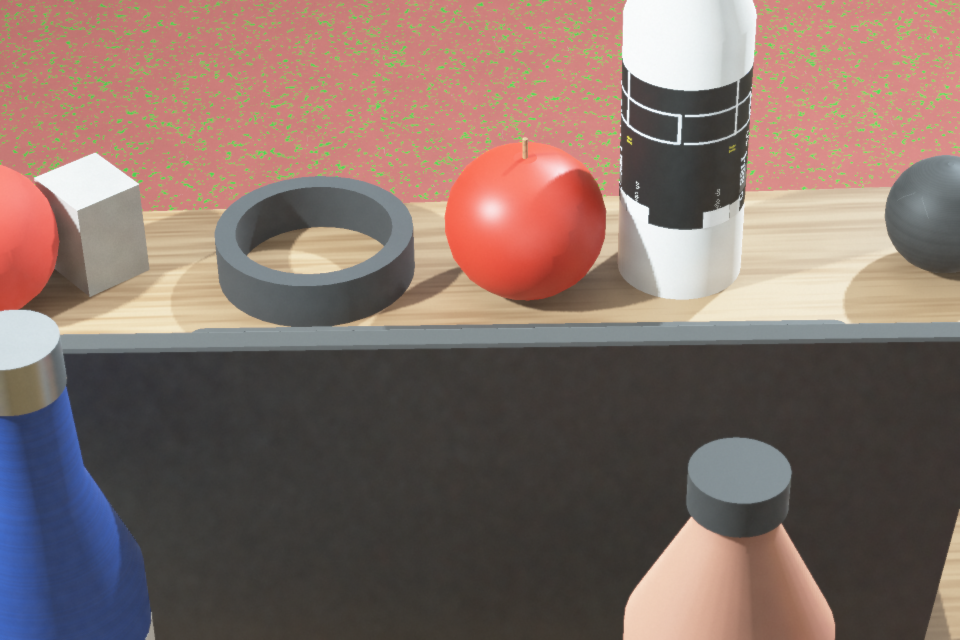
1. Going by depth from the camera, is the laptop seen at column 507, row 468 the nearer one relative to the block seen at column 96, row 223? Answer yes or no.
yes
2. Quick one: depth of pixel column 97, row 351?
71.8cm
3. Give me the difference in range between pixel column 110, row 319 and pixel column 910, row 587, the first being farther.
22.8cm
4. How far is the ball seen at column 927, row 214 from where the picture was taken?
104.4cm
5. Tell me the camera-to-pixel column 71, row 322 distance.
105.7cm
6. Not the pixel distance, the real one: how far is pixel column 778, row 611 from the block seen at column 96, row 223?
50.0cm
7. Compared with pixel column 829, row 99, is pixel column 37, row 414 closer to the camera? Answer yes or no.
yes
